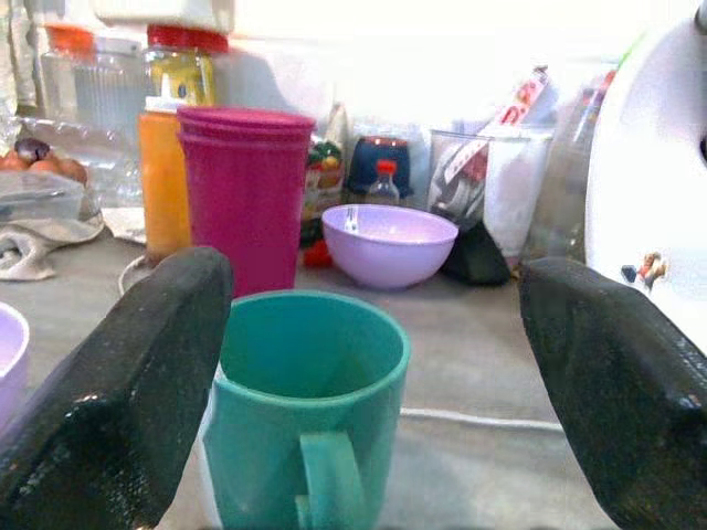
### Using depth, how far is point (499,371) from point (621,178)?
about 15.6 centimeters

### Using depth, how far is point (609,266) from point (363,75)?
about 38.8 centimeters

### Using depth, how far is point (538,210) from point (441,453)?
about 31.8 centimeters

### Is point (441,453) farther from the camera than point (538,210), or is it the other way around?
point (538,210)

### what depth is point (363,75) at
about 55.6 centimeters

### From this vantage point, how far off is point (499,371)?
about 31.3 centimeters

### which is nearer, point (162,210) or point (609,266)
point (609,266)

